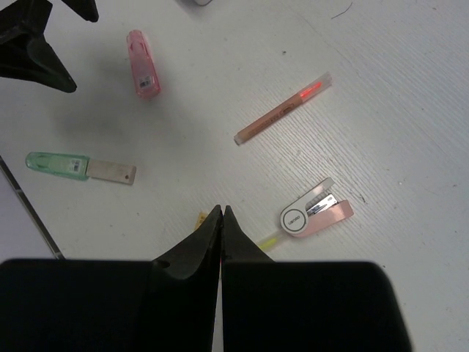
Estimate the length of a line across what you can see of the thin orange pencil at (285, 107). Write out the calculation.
Real size ≈ 12.0 cm
Endpoints: (235, 142), (330, 77)
Size in the image = sqrt((330 - 235)^2 + (142 - 77)^2) = 115 px
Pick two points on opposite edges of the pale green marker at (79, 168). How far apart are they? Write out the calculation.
Real size ≈ 2.8 cm
Endpoints: (79, 180), (81, 155)
Size in the image = sqrt((81 - 79)^2 + (180 - 155)^2) = 25 px
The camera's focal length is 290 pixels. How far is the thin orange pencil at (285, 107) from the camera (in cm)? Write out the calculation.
Distance = focal length * real size / size in the image = 290 * 12.0 / 115 = 30.3 cm
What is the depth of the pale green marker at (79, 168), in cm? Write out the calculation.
Distance = focal length * real size / size in the image = 290 * 2.8 / 25 = 32.5 cm
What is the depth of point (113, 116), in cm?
34.1
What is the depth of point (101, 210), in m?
0.33
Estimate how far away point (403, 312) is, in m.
0.27
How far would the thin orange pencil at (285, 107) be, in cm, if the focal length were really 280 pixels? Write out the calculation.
Distance = focal length * real size / size in the image = 280 * 12.0 / 115 = 29.2 cm
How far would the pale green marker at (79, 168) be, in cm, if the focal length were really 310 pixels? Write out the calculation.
Distance = focal length * real size / size in the image = 310 * 2.8 / 25 = 34.7 cm
